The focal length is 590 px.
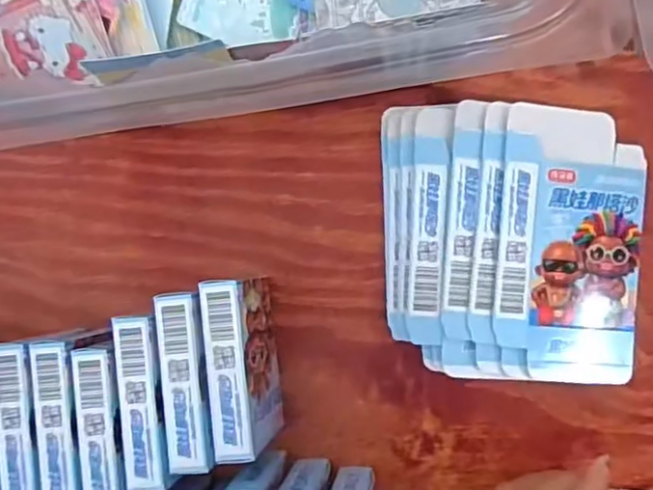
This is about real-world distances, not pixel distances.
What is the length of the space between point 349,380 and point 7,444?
19.2 cm

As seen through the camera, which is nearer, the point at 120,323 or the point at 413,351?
the point at 120,323

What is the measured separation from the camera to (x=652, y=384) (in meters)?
0.331

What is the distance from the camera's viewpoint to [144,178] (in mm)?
377

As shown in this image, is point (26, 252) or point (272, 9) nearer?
point (272, 9)

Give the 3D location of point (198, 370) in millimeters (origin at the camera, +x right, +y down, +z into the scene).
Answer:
(-66, 64, 301)

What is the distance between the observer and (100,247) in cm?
38.4

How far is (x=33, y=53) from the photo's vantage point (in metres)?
0.307

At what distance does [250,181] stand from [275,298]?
74 mm

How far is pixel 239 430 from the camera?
0.972 feet

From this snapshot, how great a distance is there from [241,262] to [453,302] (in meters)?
0.135

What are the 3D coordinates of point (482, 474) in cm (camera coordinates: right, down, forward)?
(9.1, 13.4, 34.4)

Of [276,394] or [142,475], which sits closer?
[142,475]

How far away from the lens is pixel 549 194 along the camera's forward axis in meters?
0.321

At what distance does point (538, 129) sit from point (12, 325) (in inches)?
13.86

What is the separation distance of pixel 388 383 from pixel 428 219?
0.101 metres

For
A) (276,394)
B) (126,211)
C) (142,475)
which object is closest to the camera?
(142,475)

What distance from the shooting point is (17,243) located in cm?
38.8

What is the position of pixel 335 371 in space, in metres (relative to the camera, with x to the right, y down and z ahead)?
(0.005, 0.078, 0.360)

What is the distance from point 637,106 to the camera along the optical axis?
1.094ft

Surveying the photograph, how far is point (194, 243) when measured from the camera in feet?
1.241

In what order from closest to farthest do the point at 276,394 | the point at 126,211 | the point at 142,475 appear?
the point at 142,475 → the point at 276,394 → the point at 126,211

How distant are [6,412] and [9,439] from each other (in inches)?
0.58
